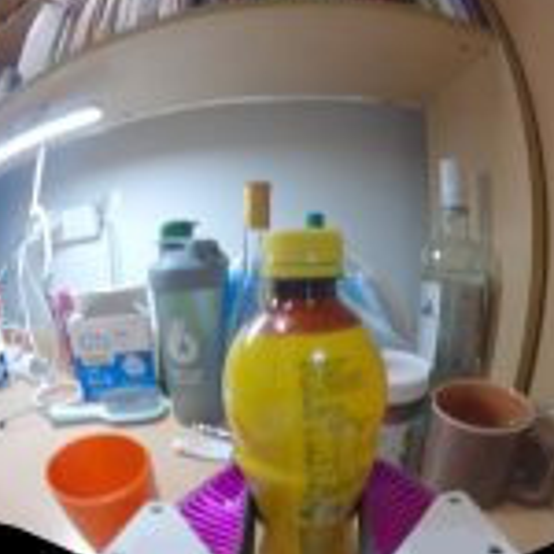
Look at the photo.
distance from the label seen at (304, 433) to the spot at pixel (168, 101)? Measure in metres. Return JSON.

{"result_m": 0.546}

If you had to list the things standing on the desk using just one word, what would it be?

Containers

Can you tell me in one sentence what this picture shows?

A gripper with purple fingers is at a yellow-wrapped bottle on a cluttered wooden desk, with an orange cup, a brown mug, a shaker and glass bottles around it and a shelf of books above.

